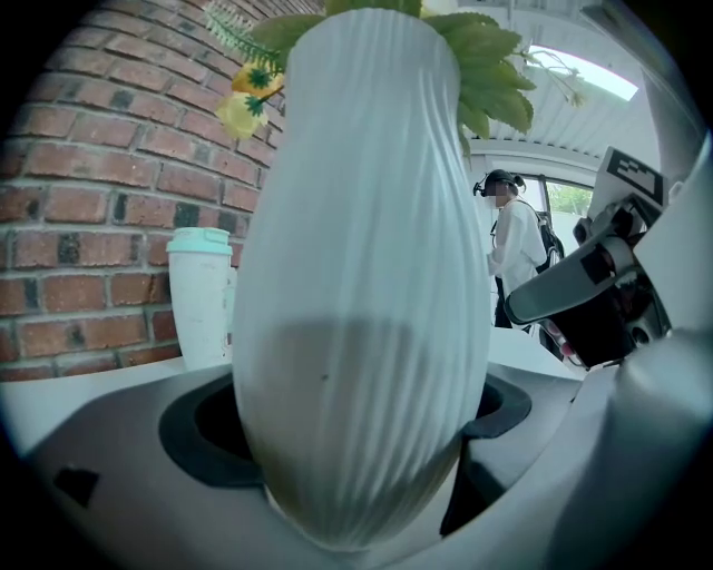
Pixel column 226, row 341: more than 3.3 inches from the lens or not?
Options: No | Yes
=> Yes
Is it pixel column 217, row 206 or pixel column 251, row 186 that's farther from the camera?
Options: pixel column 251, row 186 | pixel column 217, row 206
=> pixel column 251, row 186
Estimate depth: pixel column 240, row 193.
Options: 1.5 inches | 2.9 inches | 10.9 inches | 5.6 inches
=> 10.9 inches
